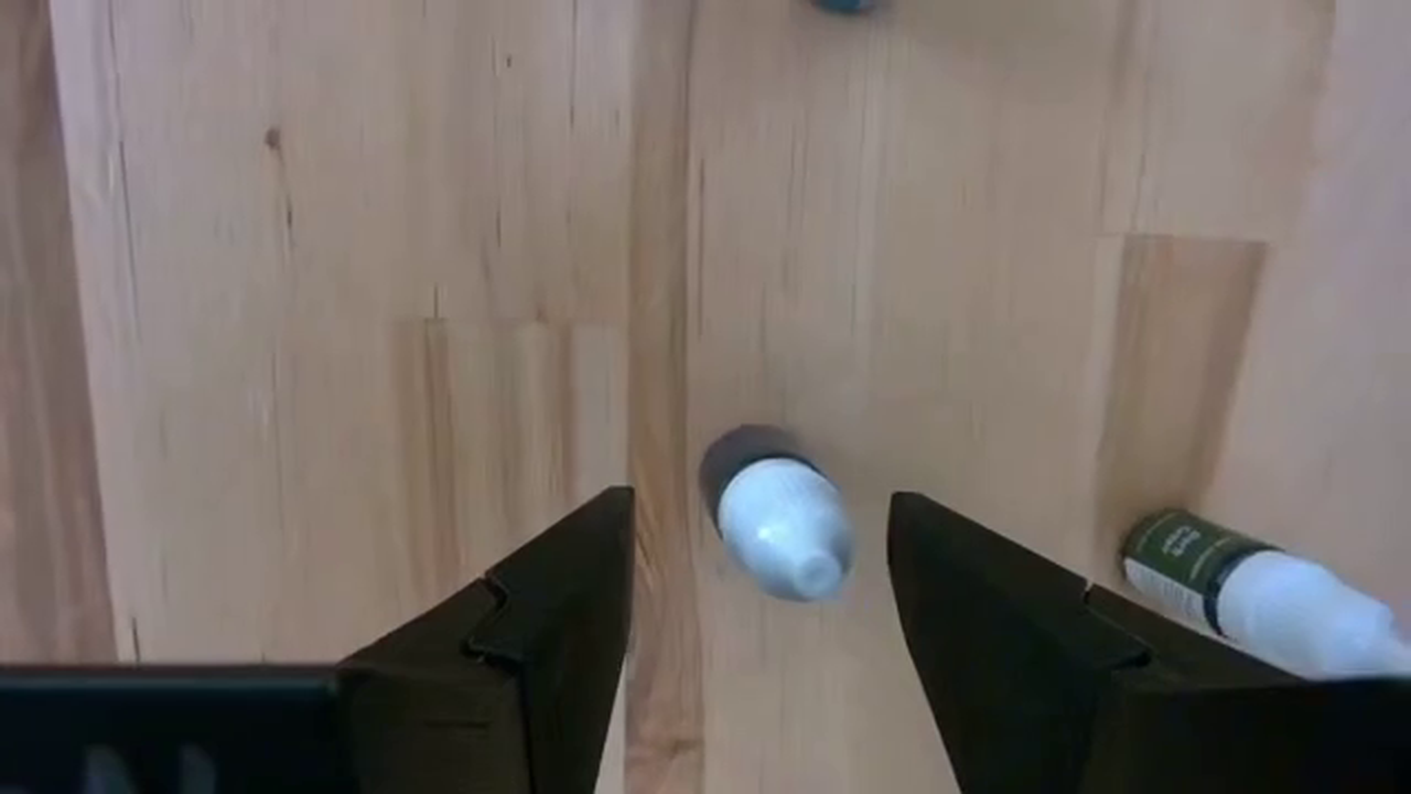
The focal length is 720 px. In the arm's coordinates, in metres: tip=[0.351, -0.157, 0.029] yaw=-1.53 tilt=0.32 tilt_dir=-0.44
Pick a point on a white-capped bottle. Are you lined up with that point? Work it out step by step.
White-capped bottle: pixel (1222, 581)
Where the gripper would land: (776, 527)
Offset right in the picture ~ 0.077 m
Offset up in the picture ~ -0.012 m
Picture right, in the arm's axes = (cos(yaw), sin(yaw)) = (cos(-1.53), sin(-1.53)) = (0.041, -0.999)
Picture up, in the arm's axes = (-sin(yaw), cos(yaw)) = (0.999, 0.041)
Move = offset right * picture right + offset up * picture up = 0.077 * (0.041, -0.999) + (-0.012) * (0.999, 0.041) = (-0.009, -0.077) m
Target = tip + move = (0.351, -0.157) + (-0.009, -0.077) = (0.342, -0.234) m
Distance to move = sqrt((-0.009)**2 + (-0.077)**2) = 0.078 m
Lined up (within 0.02 m)? 0.078 >= 0.02, so no
